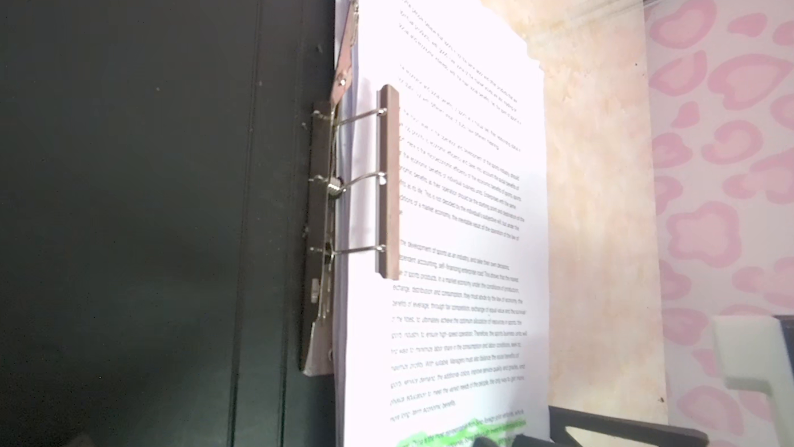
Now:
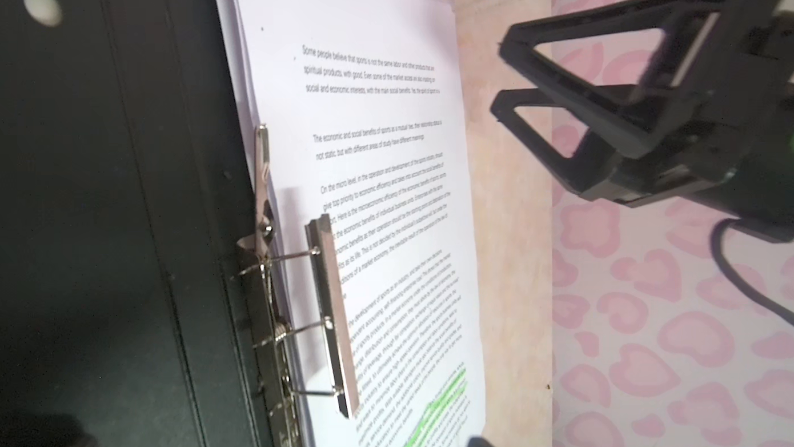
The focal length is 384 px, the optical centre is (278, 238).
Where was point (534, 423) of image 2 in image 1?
hidden
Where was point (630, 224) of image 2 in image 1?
[753, 232]
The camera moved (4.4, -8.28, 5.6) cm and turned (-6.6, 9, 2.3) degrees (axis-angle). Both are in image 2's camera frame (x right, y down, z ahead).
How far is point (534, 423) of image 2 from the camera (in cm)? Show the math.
Match in image 1: hidden, so can't triangulate
Depth ≈ 48.9 cm
